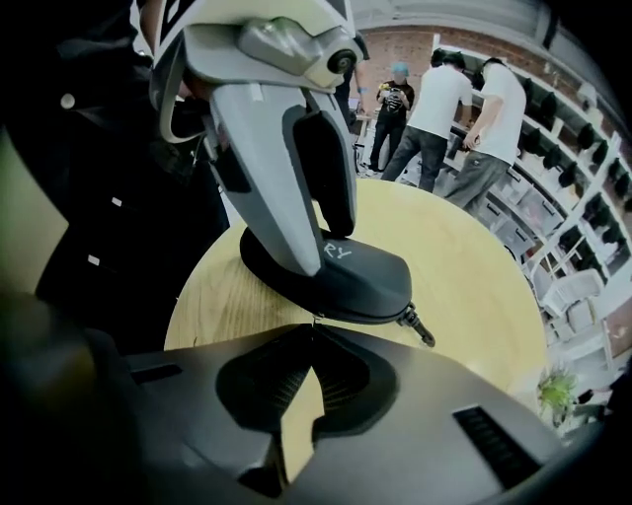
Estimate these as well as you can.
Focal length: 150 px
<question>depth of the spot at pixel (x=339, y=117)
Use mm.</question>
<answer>83</answer>
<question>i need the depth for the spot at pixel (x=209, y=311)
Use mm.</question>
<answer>134</answer>
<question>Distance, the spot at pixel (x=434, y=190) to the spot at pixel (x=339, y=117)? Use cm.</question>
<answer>221.4</answer>
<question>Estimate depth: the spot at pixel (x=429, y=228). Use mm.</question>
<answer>220</answer>
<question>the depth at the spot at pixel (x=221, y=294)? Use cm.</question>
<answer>14.6</answer>
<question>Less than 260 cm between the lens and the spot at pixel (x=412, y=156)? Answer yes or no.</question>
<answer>Yes.</answer>
